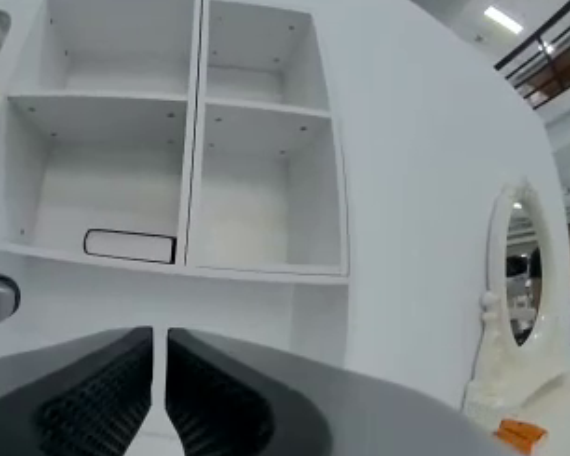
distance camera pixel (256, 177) about 75.5 centimeters
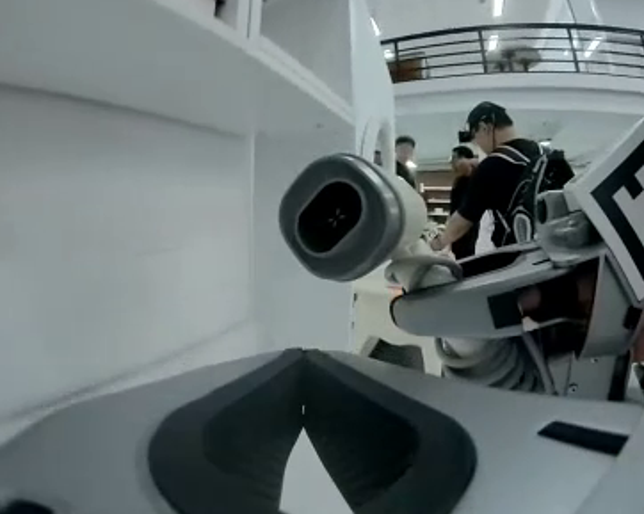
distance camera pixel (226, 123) about 43.1 centimeters
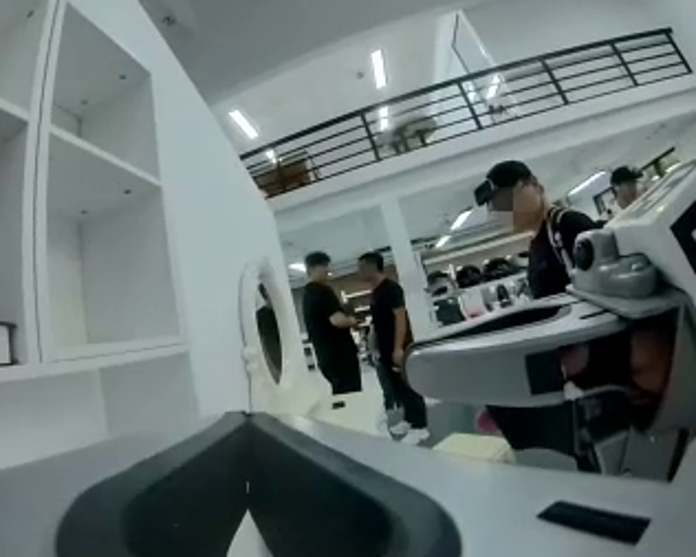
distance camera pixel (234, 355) about 120.0 centimeters
